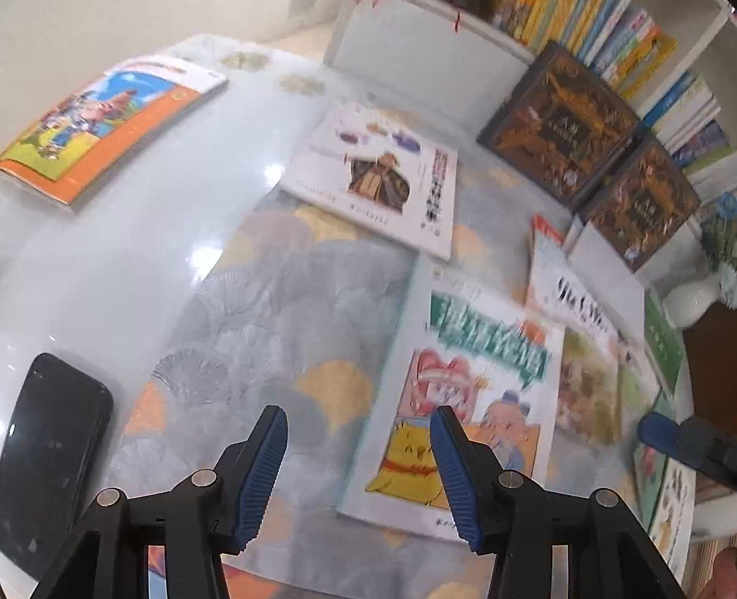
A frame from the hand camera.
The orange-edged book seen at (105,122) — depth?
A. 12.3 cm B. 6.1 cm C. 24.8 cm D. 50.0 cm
C
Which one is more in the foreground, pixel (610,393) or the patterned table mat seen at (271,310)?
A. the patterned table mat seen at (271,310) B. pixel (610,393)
A
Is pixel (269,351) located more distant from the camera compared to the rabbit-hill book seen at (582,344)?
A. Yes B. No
B
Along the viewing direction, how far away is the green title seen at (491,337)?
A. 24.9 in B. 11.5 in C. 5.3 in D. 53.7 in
B
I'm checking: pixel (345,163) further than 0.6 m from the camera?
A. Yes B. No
B
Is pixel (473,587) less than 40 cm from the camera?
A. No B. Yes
B
